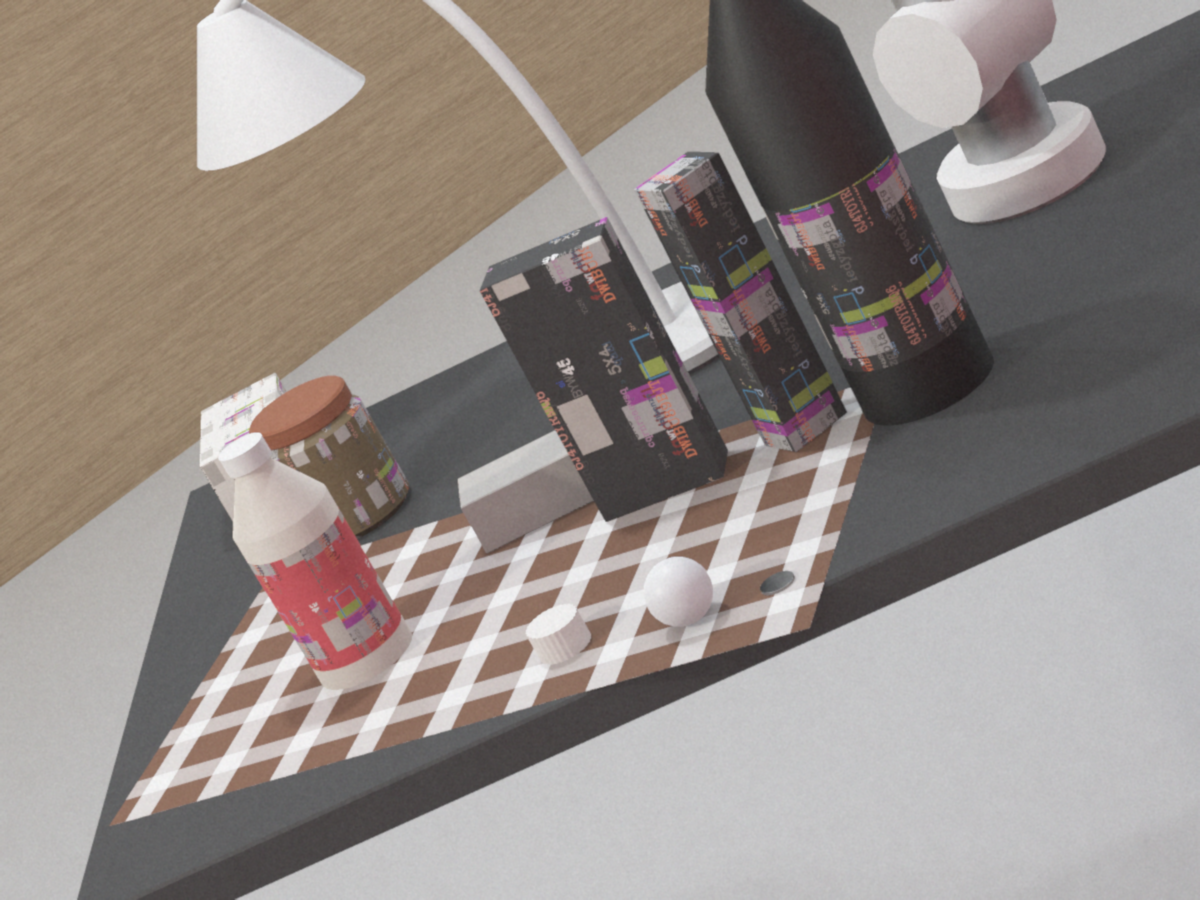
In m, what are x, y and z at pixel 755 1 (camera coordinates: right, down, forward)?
(0.090, -0.260, 1.526)

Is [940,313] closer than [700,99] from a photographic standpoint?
Yes

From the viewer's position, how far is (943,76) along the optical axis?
1.787 metres

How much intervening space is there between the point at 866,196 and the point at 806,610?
25.9 cm

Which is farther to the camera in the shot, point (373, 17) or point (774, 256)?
point (373, 17)

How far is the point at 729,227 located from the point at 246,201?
374.2 cm

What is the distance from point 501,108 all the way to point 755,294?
13.149 feet

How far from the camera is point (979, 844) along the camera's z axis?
2771mm

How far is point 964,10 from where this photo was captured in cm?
177.2

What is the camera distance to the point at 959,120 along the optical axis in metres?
1.801

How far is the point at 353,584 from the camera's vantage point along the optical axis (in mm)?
1640

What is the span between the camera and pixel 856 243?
1.561 m

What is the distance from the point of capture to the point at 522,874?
10.368ft

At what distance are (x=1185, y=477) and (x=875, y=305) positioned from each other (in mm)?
1760

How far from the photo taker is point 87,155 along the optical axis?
505.4cm

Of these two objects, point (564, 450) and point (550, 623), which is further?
point (564, 450)

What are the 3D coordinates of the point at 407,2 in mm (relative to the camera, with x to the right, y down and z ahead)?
(-397, -922, 5427)
